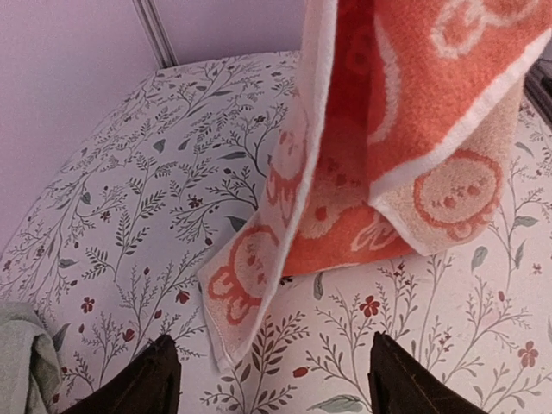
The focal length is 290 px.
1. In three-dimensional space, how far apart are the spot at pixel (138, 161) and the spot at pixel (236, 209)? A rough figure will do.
Around 173 millimeters.
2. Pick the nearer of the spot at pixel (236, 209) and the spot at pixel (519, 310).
The spot at pixel (519, 310).
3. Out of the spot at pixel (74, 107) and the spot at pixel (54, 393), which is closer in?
The spot at pixel (54, 393).
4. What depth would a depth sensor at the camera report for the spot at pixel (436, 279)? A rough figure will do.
Around 180 millimeters.
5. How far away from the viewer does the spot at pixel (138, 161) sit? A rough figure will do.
Around 345 millimeters.
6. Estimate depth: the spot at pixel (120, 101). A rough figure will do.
Around 505 millimeters.
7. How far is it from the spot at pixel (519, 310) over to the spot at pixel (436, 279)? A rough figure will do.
Around 71 millimeters.
